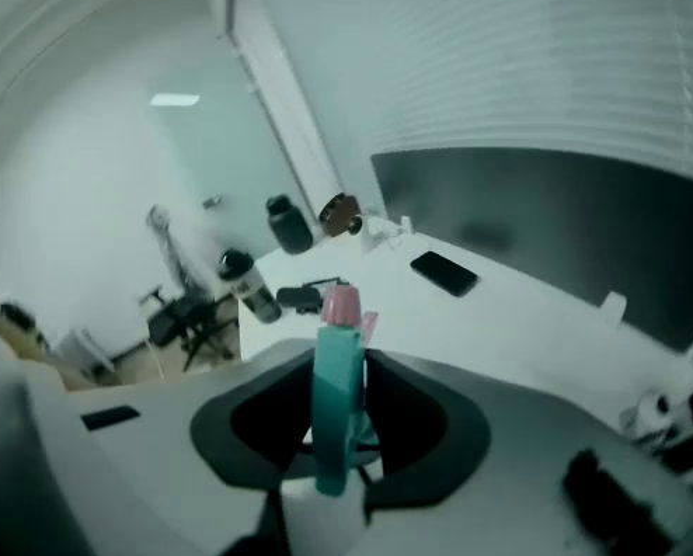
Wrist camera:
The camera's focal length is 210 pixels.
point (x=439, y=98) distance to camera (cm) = 33.3
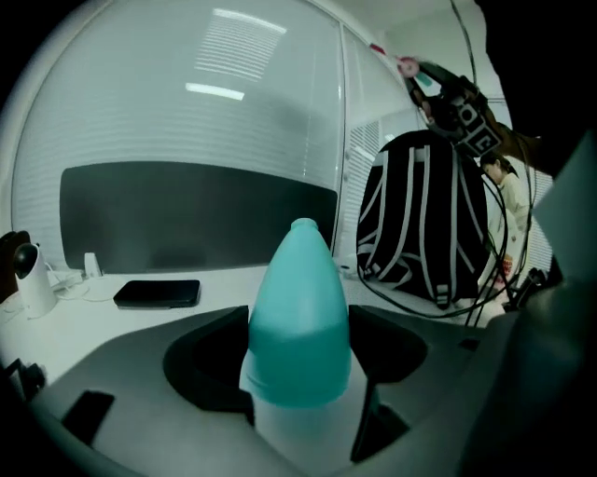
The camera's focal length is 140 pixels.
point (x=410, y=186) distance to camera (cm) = 24.1
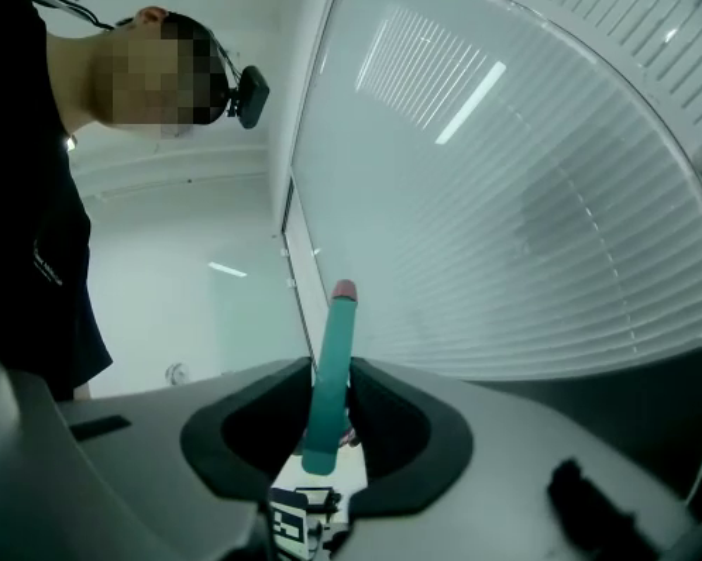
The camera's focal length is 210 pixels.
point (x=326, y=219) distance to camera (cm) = 105.7
